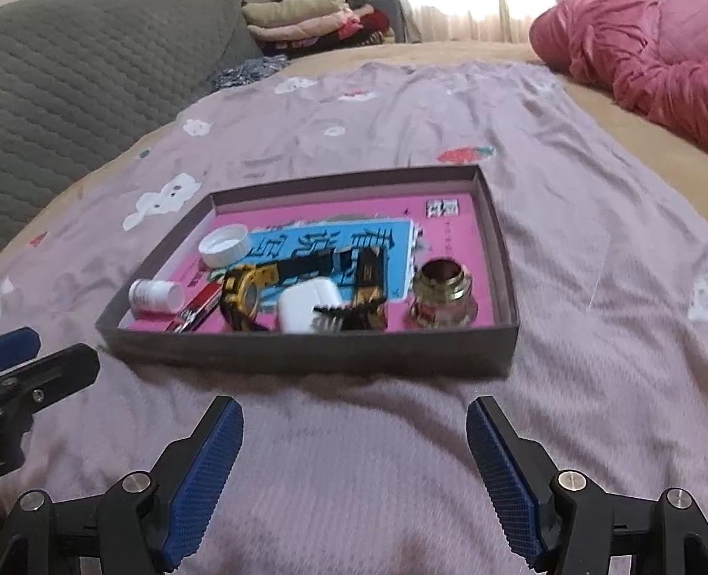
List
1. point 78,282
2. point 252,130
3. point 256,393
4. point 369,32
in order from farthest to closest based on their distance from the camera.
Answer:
point 369,32
point 252,130
point 78,282
point 256,393

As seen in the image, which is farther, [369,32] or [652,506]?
[369,32]

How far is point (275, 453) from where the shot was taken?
0.677 ft

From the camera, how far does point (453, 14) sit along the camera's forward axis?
87.81 inches

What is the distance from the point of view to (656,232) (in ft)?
0.918

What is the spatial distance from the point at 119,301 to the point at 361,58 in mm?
1377

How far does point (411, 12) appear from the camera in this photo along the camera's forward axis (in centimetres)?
228.2

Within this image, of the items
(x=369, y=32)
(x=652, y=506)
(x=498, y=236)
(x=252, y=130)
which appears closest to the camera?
(x=652, y=506)

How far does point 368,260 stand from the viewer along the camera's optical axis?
0.909ft

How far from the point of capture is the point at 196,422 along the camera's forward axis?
0.751 feet

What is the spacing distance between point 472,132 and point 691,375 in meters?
0.447

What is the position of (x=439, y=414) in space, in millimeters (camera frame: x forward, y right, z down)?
(204, 47, 69)

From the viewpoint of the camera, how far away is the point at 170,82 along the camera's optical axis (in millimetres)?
1101

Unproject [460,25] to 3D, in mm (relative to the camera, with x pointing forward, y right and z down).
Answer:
(2269, 747, -1865)

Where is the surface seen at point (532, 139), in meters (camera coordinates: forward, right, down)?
(0.486, 0.250, -0.210)

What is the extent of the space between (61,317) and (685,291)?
0.591 metres

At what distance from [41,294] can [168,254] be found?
20.5 centimetres

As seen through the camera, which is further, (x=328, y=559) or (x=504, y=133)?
(x=504, y=133)

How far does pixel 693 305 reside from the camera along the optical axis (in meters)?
0.220

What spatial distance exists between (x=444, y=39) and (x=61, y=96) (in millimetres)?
2531

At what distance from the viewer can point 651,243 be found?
27.0 centimetres

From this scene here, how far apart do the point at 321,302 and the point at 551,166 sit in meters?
0.341

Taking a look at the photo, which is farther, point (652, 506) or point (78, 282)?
point (78, 282)
